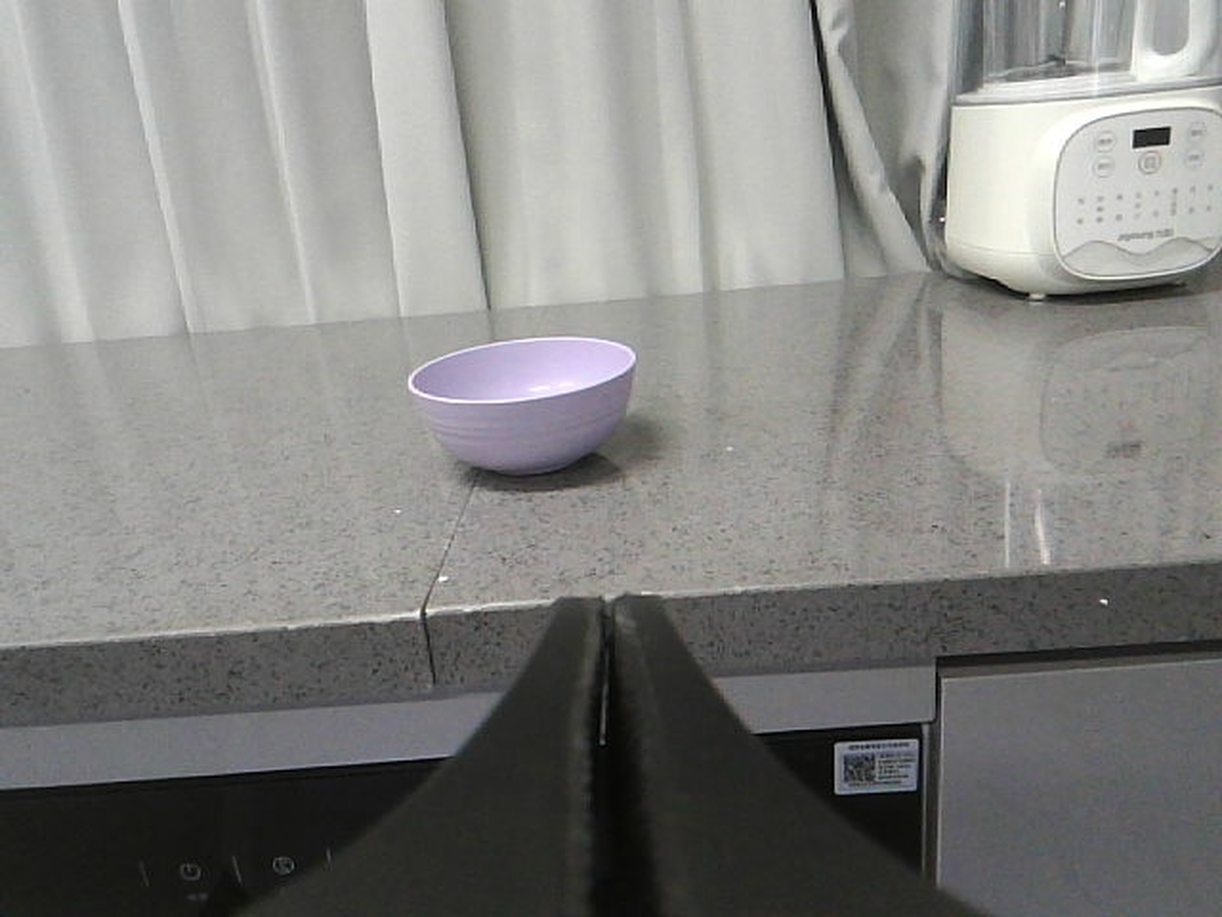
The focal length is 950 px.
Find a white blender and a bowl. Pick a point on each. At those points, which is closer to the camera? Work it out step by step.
White blender: at (1083, 170), depth ≈ 75.7 cm
Bowl: at (527, 405), depth ≈ 49.6 cm
Depths: 49.6 < 75.7
Answer: bowl
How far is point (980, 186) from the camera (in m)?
0.843
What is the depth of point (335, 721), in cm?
44.4
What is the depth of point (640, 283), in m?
1.017
